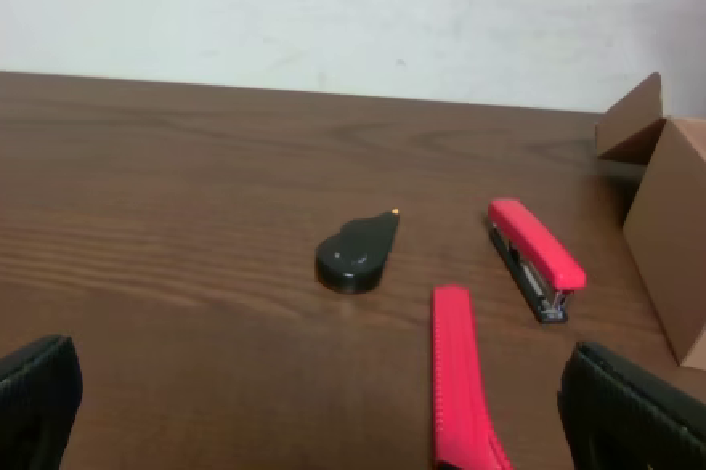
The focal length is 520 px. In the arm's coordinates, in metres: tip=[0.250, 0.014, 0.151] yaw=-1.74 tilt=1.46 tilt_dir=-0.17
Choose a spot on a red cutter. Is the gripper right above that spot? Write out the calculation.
Red cutter: pixel (459, 376)
Going straight down, the gripper lands: below the picture
Gap right in the picture ≈ 0.078 m
Gap up in the picture ≈ 0.112 m
Picture right, in the arm's axes = (cos(yaw), sin(yaw)) = (cos(-1.74), sin(-1.74)) = (-0.168, -0.986)
Picture up, in the arm's axes = (-sin(yaw), cos(yaw)) = (0.986, -0.168)
Move = gap right × picture right + gap up × picture up = 0.078 × (-0.168, -0.986) + 0.112 × (0.986, -0.168) = (0.097, -0.096) m
Target = tip + move = (0.250, 0.014) + (0.097, -0.096) = (0.347, -0.082) m
Length of the move = √(0.097² + (-0.096)²) = 0.136 m
Lined up (within 0.02 m)? 0.136 ≥ 0.02, so no
